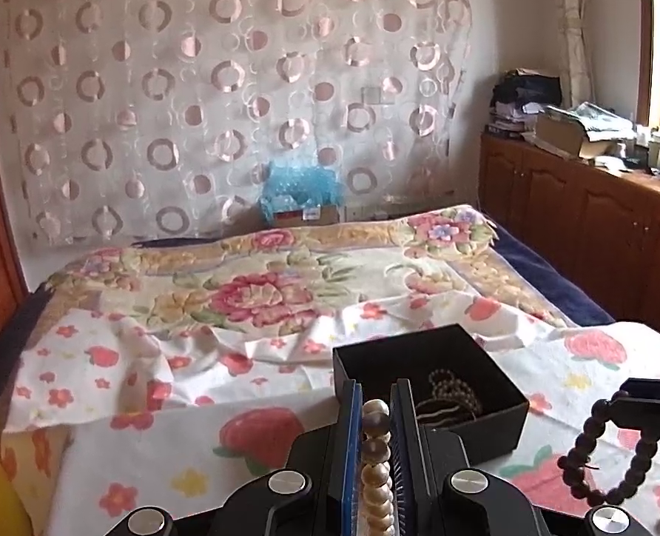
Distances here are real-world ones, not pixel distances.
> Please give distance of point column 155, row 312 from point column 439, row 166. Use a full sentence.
From point column 155, row 312 to point column 439, row 166 it is 166 centimeters.
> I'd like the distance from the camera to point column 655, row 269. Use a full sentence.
In this image, the depth of point column 655, row 269 is roughly 129 centimeters.
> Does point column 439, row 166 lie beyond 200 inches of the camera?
no
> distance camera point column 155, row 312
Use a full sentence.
Point column 155, row 312 sits 112 centimeters from the camera.
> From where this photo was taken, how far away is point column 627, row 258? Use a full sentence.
From the lens, point column 627, row 258 is about 142 centimeters away.
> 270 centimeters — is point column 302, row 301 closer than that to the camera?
yes
